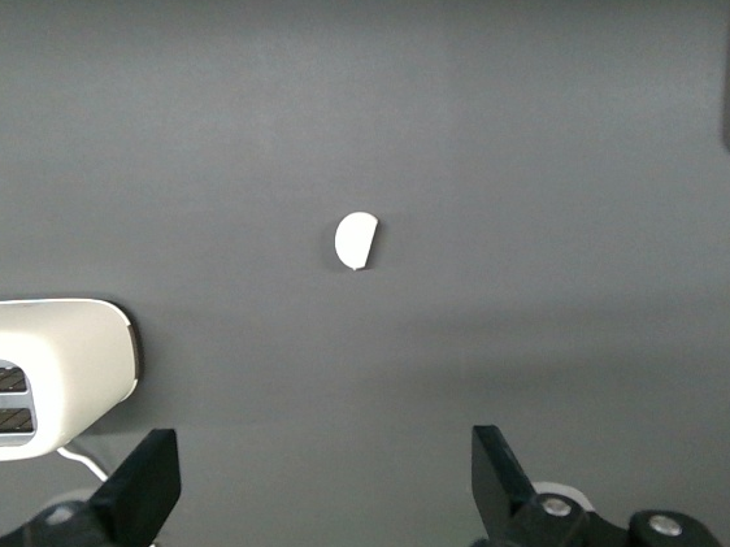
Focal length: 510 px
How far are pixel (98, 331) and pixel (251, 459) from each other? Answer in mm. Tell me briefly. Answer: The actual distance between pixel (98, 331) and pixel (251, 459) is close to 251 mm.
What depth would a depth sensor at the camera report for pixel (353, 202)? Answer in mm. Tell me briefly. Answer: From the lens, pixel (353, 202) is about 593 mm away.
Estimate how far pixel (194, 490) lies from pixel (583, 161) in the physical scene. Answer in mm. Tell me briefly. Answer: The distance from pixel (583, 161) to pixel (194, 490) is 638 mm.
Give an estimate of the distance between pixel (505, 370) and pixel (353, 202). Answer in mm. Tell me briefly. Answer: Measured in 3D, the distance from pixel (505, 370) to pixel (353, 202) is 278 mm.
